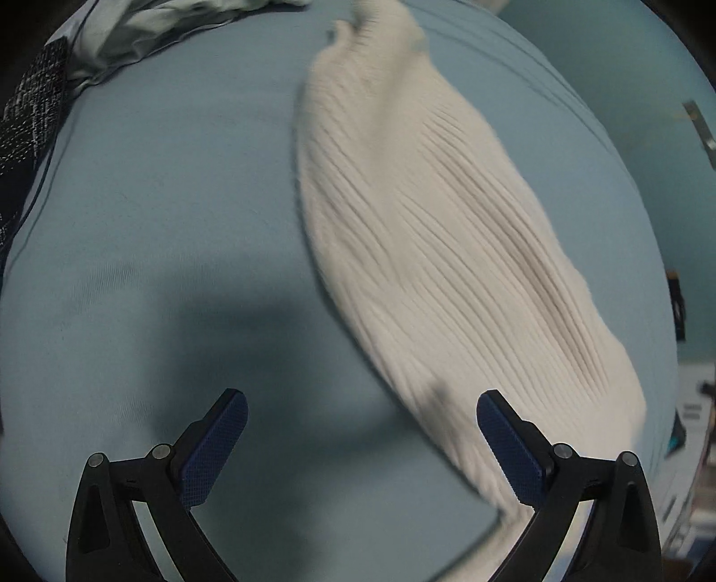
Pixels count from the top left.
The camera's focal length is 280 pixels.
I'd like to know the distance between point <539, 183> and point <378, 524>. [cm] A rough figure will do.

22 cm

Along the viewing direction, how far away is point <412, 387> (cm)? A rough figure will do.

11 cm

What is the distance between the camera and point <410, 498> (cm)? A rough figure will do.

11 cm

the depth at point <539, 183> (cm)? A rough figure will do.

15 cm

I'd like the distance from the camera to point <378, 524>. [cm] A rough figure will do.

10 cm

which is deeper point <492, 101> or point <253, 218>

point <492, 101>

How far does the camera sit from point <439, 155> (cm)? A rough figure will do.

12 cm

